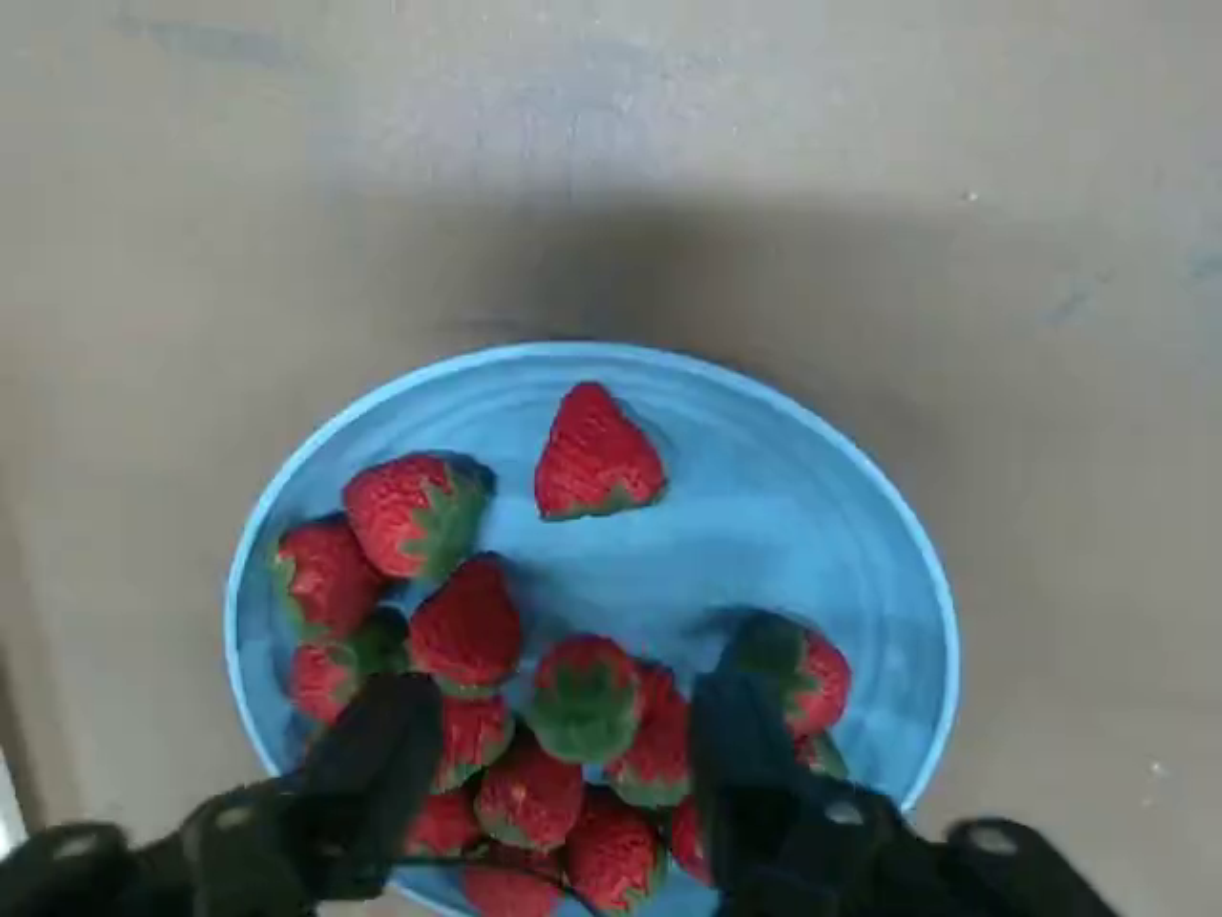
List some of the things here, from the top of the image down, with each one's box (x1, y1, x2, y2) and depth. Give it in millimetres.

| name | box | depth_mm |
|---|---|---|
| blue plate | [225, 342, 959, 808] | 200 |
| red strawberry | [535, 382, 666, 522] | 170 |
| red strawberry | [344, 453, 489, 581] | 179 |
| red strawberry | [275, 516, 386, 638] | 183 |
| red strawberry | [409, 554, 523, 697] | 193 |
| red strawberry | [288, 611, 407, 724] | 195 |
| red strawberry | [726, 613, 852, 736] | 191 |
| red strawberry | [525, 634, 642, 764] | 190 |
| red strawberry | [605, 665, 691, 808] | 204 |
| red strawberry | [433, 695, 516, 793] | 204 |
| red strawberry | [475, 730, 584, 852] | 210 |
| red strawberry | [794, 732, 848, 779] | 207 |
| red strawberry | [565, 787, 666, 913] | 221 |
| red strawberry | [405, 789, 481, 856] | 218 |
| red strawberry | [670, 797, 712, 886] | 218 |

